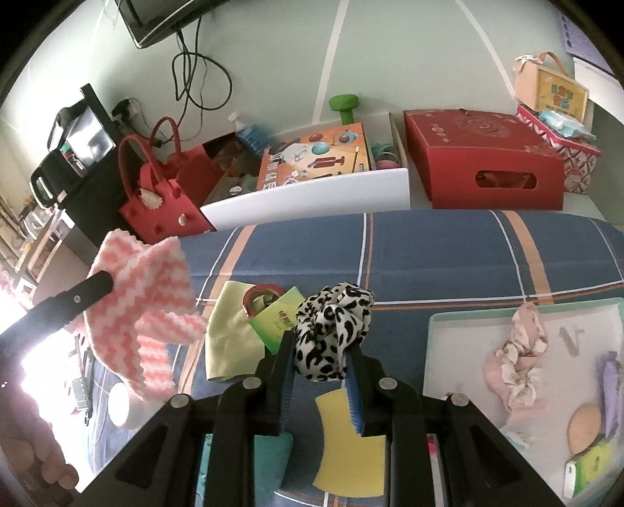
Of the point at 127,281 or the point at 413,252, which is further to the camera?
the point at 413,252

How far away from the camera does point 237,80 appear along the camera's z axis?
0.456 m

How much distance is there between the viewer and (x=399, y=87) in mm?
432

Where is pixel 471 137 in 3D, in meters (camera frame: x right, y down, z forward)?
(0.292, -0.258, 0.327)

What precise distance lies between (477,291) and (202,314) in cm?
35.7

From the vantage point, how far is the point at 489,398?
0.504ft

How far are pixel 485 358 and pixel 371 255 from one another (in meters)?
0.182

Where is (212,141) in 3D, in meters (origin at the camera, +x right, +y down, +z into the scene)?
(-0.253, -0.325, 0.479)

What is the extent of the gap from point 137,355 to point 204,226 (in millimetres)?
411

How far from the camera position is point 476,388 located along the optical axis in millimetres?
165

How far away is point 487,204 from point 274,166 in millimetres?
439

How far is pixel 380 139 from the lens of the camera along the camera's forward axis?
53.5 centimetres

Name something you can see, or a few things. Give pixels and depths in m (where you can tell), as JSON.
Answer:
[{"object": "pink scrunchie", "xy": [515, 363]}, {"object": "white tray", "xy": [441, 351], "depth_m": 0.197}, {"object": "green packet", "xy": [279, 322], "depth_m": 0.243}, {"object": "red ring", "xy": [261, 298]}]

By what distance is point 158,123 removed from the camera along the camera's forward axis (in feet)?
1.430

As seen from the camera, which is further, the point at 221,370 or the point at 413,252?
the point at 413,252

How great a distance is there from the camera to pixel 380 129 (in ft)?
1.714

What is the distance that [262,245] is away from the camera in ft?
1.209

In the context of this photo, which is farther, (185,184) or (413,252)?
(185,184)
